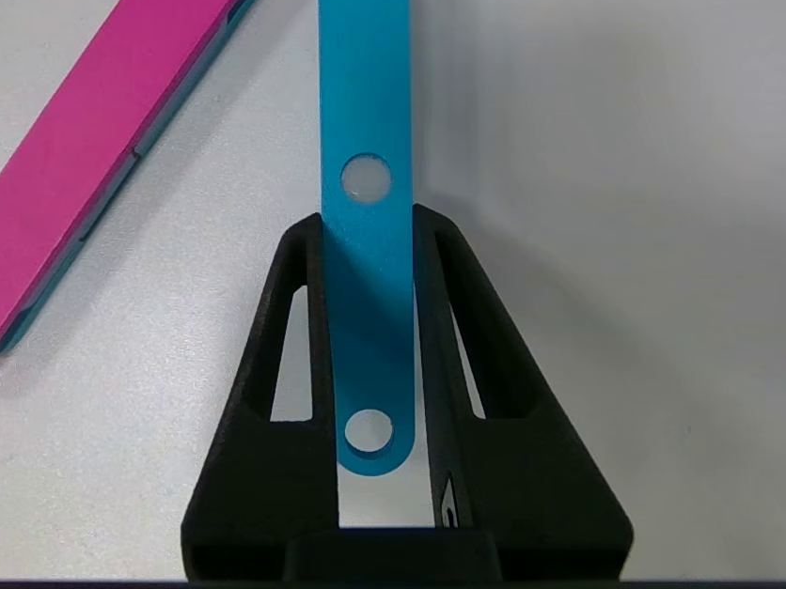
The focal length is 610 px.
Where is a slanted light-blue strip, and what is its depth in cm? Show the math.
Pixel: (365, 100)
Endpoints: (321, 195), (413, 194)
Size in the image = √((413 - 321)² + (195 - 194)²) = 92 px
Actual size ≈ 1.8 cm
Depth = focal length · actual size / size in the image = 610 · 1.8 / 92 = 11.9 cm
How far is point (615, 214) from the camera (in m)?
0.136
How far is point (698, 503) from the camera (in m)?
0.135
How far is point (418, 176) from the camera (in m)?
0.138
